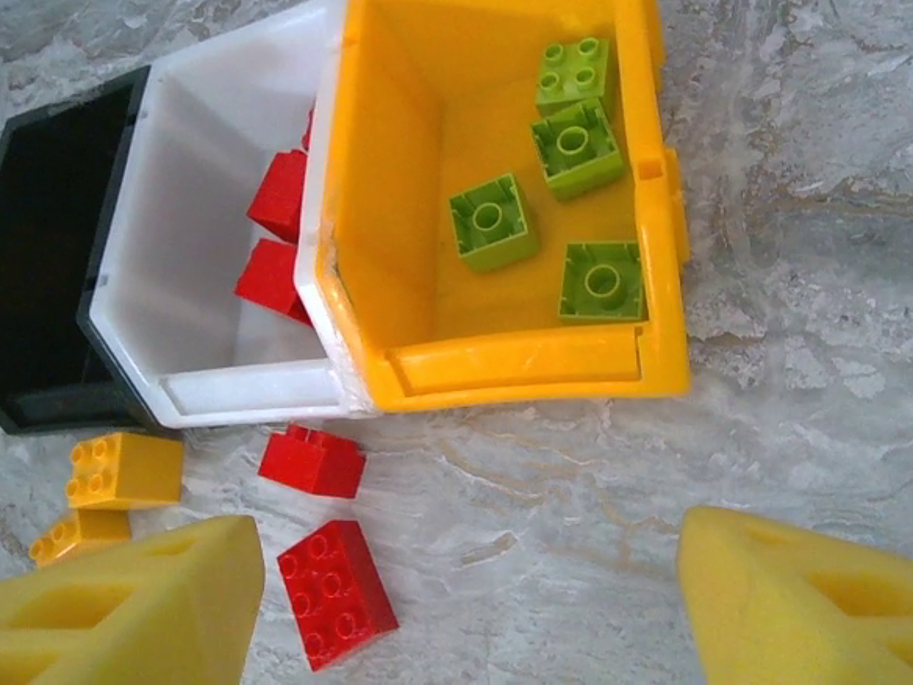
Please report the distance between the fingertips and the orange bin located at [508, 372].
Around 12.9 centimeters.
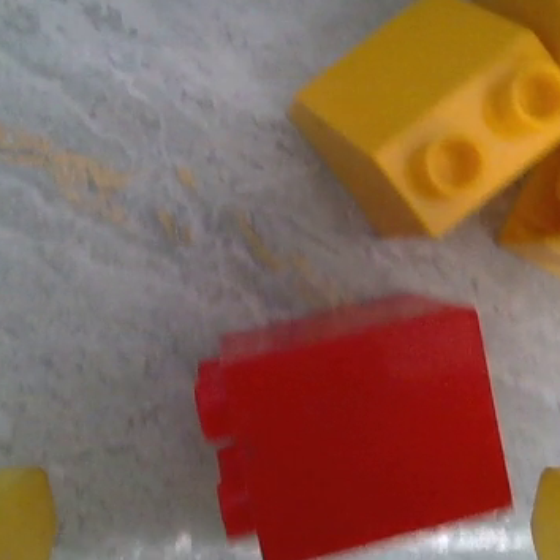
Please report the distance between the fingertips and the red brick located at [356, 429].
Around 1.6 centimeters.
